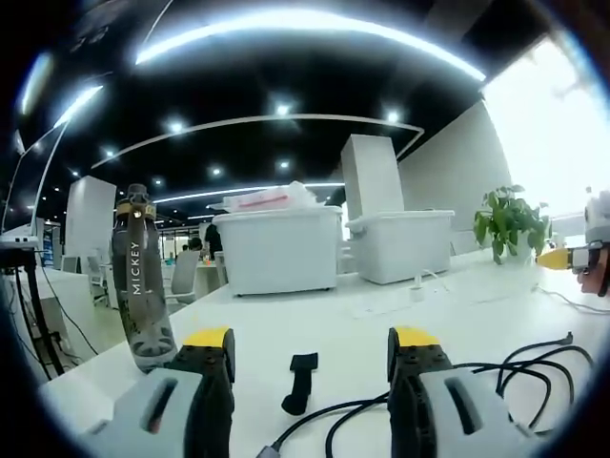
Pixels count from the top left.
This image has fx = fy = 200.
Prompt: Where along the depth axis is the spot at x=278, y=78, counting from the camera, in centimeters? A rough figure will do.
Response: 193 centimeters.

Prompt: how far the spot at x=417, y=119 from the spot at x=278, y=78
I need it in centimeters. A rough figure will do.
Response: 227 centimeters.

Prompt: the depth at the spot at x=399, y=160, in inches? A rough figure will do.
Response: 165 inches.

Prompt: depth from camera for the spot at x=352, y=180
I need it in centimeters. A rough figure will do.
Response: 319 centimeters.

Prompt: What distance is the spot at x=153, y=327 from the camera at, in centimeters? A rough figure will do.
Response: 17 centimeters.

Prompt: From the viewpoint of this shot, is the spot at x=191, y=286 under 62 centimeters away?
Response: No.

